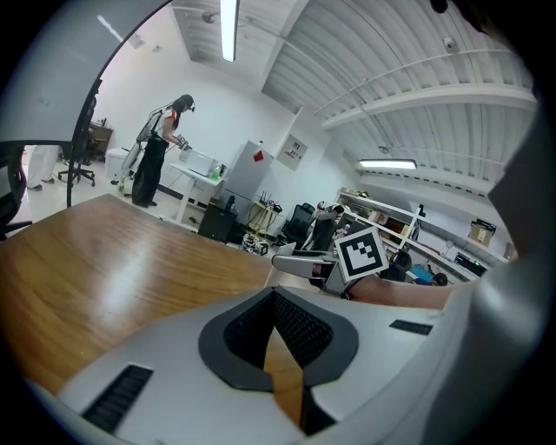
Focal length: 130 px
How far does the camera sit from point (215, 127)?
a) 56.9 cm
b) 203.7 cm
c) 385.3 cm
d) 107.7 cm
b
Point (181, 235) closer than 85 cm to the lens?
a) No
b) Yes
b
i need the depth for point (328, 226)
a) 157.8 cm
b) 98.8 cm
a
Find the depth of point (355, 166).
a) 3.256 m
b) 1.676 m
a
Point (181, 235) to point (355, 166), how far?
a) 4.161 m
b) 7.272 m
a
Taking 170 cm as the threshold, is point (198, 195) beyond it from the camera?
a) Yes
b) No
a
